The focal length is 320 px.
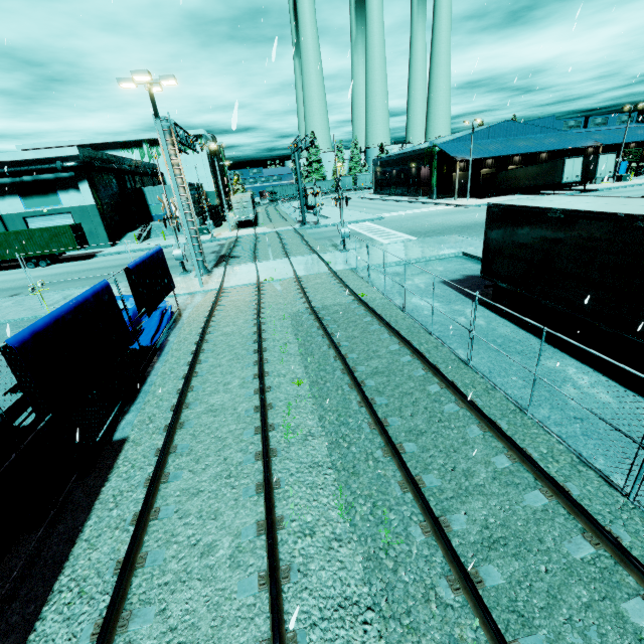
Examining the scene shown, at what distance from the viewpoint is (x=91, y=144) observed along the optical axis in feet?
193

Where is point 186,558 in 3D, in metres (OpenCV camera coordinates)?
(-2.03, 3.55, 4.82)

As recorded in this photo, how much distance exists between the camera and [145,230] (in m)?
43.4

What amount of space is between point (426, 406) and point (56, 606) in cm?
704

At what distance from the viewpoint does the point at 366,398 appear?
294 inches

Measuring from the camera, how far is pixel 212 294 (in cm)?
1725

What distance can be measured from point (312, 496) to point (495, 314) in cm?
1026

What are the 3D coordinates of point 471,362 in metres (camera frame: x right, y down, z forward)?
(4.01, 1.09, 8.64)

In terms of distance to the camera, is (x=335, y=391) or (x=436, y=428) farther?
(x=335, y=391)

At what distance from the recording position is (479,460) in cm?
590

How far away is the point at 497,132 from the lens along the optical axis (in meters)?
51.3

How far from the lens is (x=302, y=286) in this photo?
16.0 m

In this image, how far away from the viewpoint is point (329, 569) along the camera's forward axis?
454 cm

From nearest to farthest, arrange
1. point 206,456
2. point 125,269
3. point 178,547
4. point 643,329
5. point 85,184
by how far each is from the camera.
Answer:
1. point 178,547
2. point 206,456
3. point 643,329
4. point 125,269
5. point 85,184

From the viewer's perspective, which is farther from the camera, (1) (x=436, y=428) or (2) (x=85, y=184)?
(2) (x=85, y=184)

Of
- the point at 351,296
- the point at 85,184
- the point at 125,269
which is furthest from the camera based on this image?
the point at 85,184

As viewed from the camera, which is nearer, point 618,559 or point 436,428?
point 618,559

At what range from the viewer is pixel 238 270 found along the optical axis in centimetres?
2142

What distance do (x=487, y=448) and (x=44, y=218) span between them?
4872cm

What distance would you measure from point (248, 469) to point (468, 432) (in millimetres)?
4453

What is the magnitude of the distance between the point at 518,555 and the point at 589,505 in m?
1.53

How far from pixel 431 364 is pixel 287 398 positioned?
12.7 ft

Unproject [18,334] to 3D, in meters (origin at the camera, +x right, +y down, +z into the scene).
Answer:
(-5.32, 0.22, 5.65)
